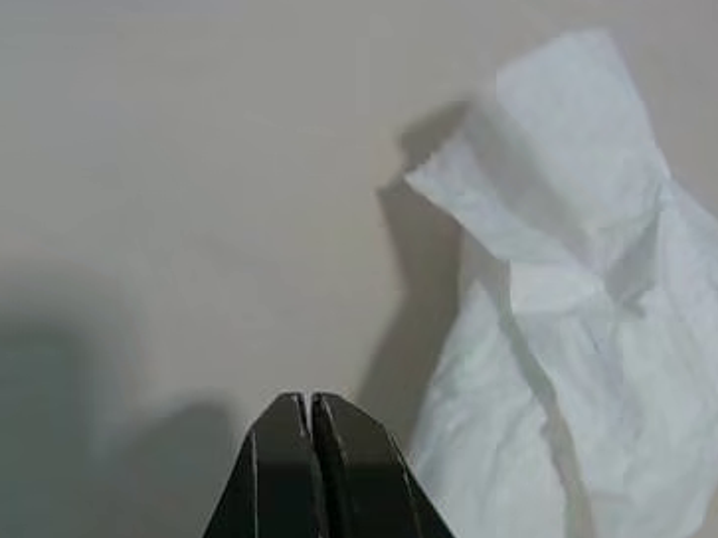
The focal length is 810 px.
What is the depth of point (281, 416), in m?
0.094
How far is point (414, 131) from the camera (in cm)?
19.5
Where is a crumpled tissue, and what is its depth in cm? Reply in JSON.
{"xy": [600, 384], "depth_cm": 13.9}
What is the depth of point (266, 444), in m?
0.087
